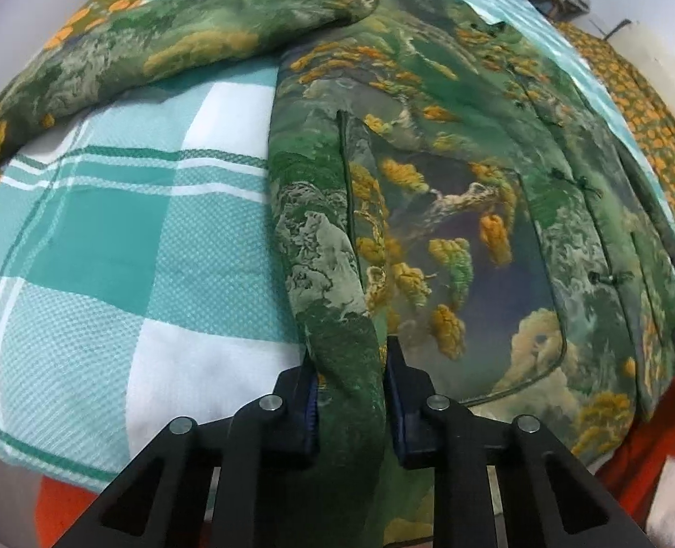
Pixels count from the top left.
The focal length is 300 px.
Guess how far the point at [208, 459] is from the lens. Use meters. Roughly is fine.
Roughly 0.06m from the viewpoint.
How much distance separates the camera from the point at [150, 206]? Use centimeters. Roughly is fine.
Close to 13cm.
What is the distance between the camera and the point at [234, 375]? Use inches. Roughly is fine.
Roughly 4in from the viewpoint.
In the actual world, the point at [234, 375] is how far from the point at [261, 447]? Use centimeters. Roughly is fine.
The distance is about 5cm.
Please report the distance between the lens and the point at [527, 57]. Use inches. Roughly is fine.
Close to 12in.
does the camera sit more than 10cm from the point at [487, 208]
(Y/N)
Y
